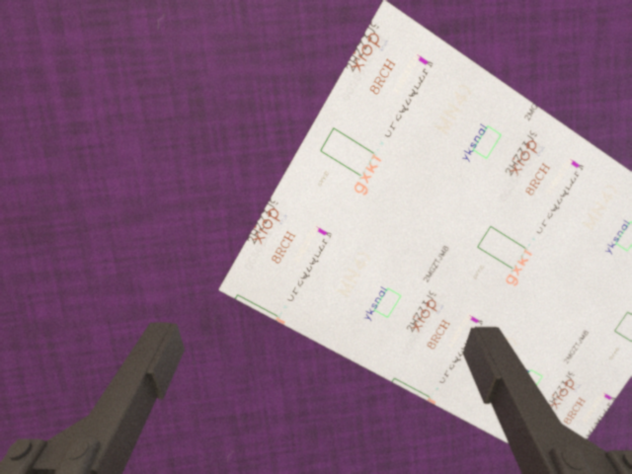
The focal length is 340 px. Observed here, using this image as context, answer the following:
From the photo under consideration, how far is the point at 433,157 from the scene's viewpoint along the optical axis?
0.227 m

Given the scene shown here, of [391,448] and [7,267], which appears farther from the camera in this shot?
[391,448]

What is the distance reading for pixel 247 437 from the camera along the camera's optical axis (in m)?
0.244

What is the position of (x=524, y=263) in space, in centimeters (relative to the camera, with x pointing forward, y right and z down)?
(24.1, 14.6, 1.8)

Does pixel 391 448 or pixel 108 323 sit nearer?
pixel 108 323

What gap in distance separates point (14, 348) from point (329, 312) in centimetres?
20.7

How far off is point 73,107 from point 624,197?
36.5 centimetres

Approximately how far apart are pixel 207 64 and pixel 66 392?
0.766ft

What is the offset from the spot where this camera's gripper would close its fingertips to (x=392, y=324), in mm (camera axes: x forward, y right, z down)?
(111, 51, 23)

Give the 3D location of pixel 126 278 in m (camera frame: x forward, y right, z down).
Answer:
(0.224, -0.123, 0.027)

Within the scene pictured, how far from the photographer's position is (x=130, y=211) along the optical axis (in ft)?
0.716

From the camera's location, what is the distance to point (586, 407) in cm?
26.0

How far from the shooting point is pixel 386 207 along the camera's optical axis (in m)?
0.229

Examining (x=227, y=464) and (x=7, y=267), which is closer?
(x=7, y=267)

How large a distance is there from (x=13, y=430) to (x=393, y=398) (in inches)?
10.25

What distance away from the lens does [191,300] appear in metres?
0.228

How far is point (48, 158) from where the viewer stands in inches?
8.29

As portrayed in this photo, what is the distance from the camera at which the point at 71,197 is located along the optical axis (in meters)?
0.215

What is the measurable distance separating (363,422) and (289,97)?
0.229m

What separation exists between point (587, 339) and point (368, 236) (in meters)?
0.181

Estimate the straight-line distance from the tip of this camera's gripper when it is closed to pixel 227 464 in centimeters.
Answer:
18.3

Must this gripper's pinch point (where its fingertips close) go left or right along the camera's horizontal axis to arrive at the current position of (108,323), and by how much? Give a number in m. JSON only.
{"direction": "left", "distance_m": 0.139}

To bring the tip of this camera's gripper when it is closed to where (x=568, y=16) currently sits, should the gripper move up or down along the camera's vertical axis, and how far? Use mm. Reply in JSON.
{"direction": "up", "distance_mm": 179}

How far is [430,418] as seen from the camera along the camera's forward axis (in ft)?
0.828

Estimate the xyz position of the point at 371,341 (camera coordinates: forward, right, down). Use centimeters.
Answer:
(24.1, 3.9, 7.3)
